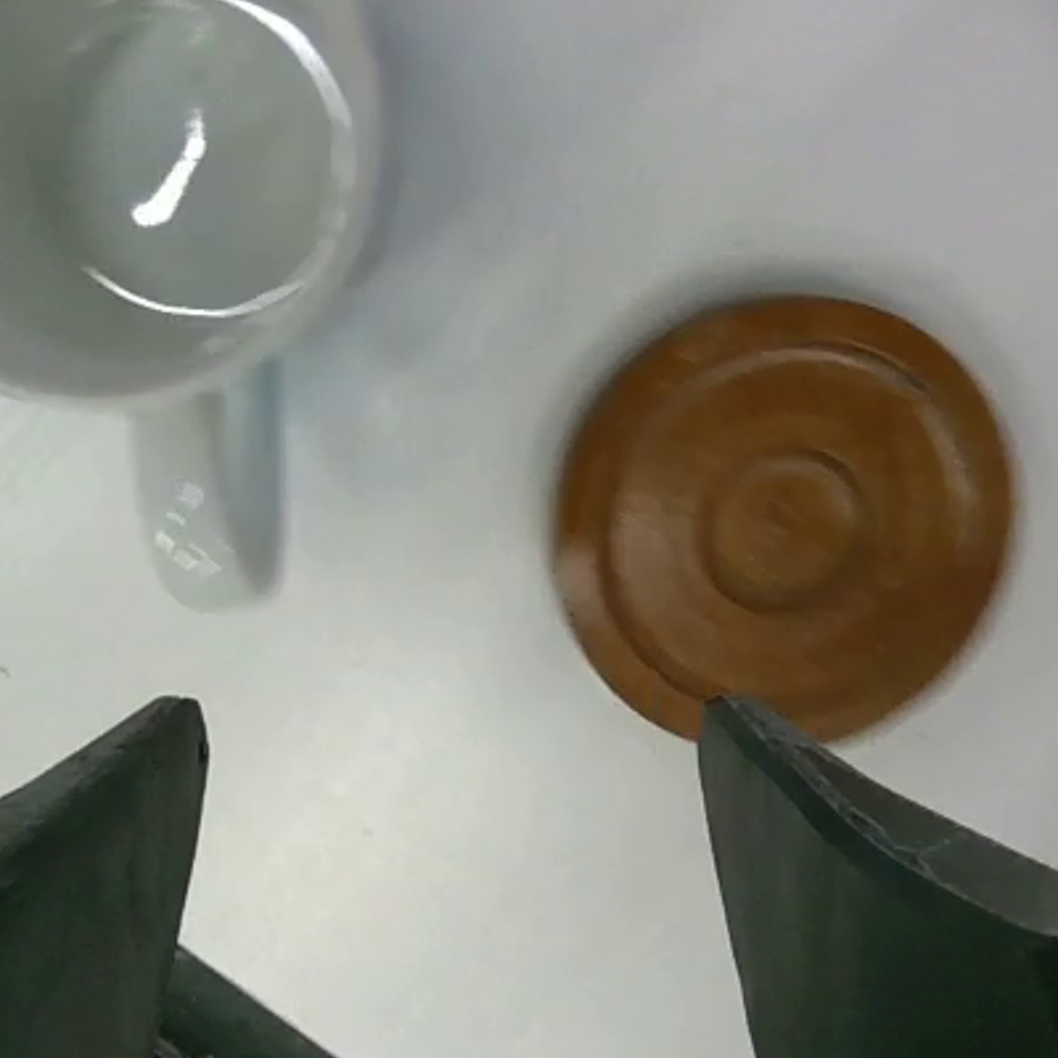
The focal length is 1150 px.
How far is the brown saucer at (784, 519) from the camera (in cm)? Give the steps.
Real size: about 10.5 cm
Edge pixels: (560, 513), (1009, 521)
Size in the image = sqrt((1009 - 560)^2 + (521 - 513)^2) = 449 px
Depth = focal length * real size / size in the image = 1150 * 10.5 / 449 = 26.9 cm
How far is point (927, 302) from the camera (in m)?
0.262
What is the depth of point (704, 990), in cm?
30.9
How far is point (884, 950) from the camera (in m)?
0.086
